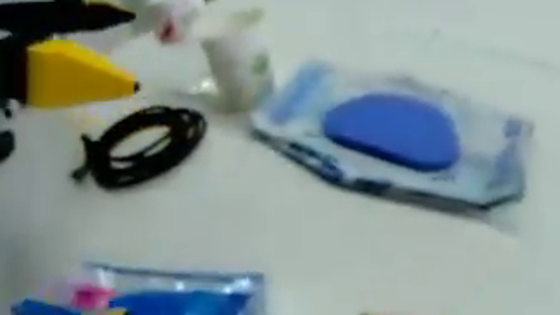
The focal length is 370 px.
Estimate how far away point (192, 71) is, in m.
0.46
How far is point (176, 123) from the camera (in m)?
0.34
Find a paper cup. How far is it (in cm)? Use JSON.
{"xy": [231, 42], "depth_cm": 29.2}
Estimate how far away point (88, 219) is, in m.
0.27
